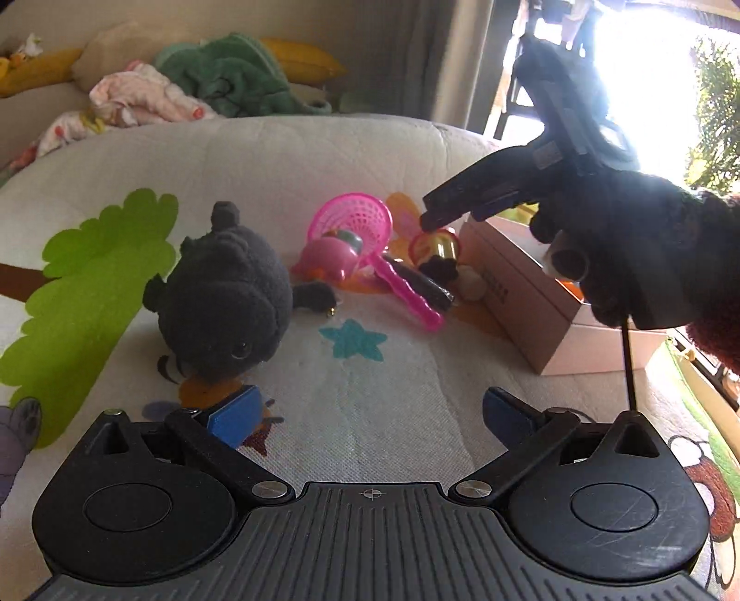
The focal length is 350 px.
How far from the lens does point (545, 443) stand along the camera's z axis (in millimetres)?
74

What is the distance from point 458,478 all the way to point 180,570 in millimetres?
147

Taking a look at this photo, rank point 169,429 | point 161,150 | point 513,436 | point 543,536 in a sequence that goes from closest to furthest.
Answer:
point 543,536 → point 169,429 → point 513,436 → point 161,150

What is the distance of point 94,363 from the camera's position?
14.8cm

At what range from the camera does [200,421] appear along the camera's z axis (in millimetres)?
87

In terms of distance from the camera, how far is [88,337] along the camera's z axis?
0.160m

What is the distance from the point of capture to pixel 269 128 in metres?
0.361

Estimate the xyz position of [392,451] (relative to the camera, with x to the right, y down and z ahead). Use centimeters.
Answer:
(1.1, 7.3, 16.2)

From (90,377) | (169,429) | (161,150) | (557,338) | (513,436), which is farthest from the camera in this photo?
(161,150)

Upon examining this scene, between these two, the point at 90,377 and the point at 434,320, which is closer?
the point at 90,377

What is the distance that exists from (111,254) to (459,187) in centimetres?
28.6

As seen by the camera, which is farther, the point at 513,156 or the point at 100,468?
the point at 513,156

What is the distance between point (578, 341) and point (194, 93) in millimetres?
911

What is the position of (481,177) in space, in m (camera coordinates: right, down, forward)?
(0.065, -0.075, 0.188)

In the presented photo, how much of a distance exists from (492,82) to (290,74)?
63.4 centimetres

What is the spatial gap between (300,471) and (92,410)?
0.362ft

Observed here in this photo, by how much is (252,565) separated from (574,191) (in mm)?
180

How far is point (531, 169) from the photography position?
157 millimetres

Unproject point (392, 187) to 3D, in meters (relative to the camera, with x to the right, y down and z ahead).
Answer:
(0.025, -0.140, 0.397)

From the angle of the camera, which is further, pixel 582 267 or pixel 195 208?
pixel 195 208

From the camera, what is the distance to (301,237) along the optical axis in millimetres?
338

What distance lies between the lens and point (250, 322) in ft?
0.482

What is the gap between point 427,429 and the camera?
179 millimetres
